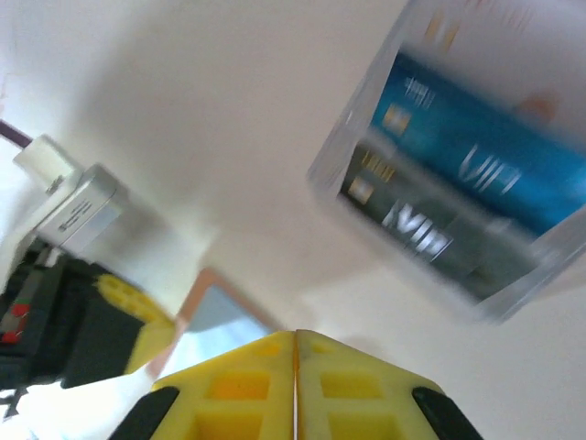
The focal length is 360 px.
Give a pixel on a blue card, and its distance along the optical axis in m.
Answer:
(476, 157), 0.141 m

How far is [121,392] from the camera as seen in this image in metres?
0.295

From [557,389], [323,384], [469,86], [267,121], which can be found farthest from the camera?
[267,121]

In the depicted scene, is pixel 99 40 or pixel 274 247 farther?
pixel 99 40

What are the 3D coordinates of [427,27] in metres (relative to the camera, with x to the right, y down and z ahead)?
(0.052, -0.074, 0.137)

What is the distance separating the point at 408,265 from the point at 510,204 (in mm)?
67

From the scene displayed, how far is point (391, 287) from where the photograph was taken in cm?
20.1

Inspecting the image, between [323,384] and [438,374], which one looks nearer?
[323,384]

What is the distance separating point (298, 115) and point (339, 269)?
0.312 ft

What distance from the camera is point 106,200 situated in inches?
7.36

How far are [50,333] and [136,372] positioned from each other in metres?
0.113

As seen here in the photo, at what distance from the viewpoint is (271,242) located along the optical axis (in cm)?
23.0

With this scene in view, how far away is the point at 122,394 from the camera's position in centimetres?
29.5

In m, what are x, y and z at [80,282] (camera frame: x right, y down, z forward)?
(-0.123, 0.036, 0.208)

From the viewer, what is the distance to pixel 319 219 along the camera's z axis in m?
0.216

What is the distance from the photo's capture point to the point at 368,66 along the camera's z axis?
7.87 inches

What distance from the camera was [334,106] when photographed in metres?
0.209

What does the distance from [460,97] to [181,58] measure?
19.5 cm

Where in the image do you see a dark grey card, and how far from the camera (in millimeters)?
(421, 230), 165 millimeters
